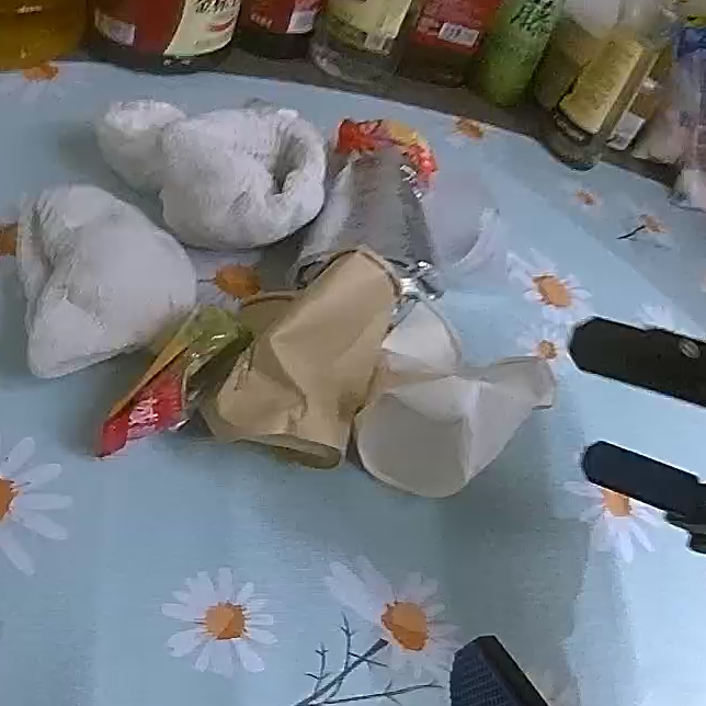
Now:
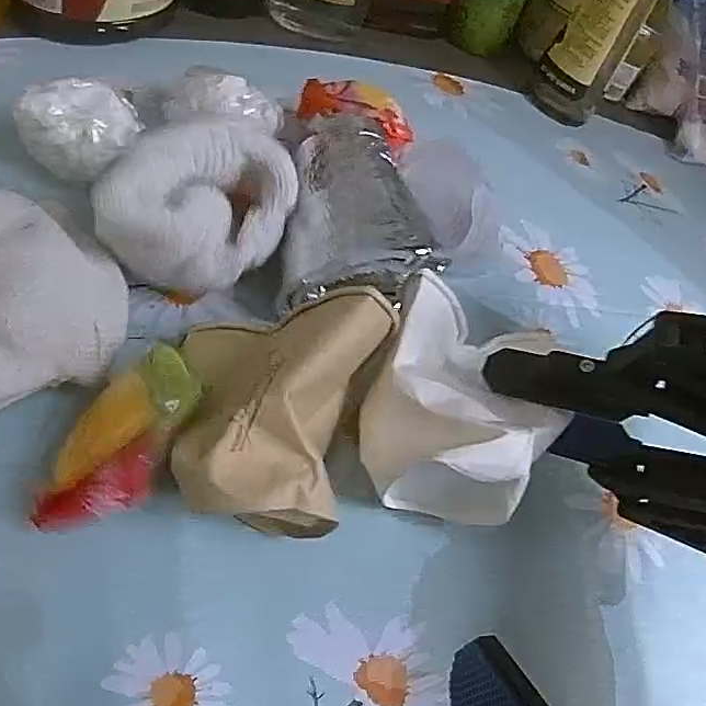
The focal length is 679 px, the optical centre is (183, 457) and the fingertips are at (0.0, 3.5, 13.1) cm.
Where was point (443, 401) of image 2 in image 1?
[465, 389]
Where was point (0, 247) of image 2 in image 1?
[90, 231]
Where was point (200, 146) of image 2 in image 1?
[251, 126]
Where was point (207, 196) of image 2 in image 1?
[256, 167]
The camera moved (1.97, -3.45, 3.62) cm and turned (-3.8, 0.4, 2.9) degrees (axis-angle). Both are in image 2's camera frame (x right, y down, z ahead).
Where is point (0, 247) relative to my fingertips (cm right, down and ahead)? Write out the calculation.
Same point in image 1: (90, 231)
Lens distortion: too large to triangulate
Estimated depth ~ 22.0 cm
Right of the camera ~ -6.3 cm
Down from the camera ~ -7.3 cm
Offset = (right, down, depth) - fingertips = (-6.3, -7.3, 22.0) - (0.0, 3.5, 13.1) = (-6.3, -10.8, 8.9) cm
Between the fingers? no
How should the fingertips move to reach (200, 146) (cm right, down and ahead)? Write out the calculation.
Same point in image 1: (251, 126)
Lens distortion: too large to triangulate
Estimated depth ~ 23.3 cm
Right of the camera ~ 0.6 cm
Down from the camera ~ -11.5 cm
Offset = (right, down, depth) - fingertips = (0.6, -11.5, 23.3) - (0.0, 3.5, 13.1) = (0.6, -15.0, 10.2) cm
Between the fingers? no
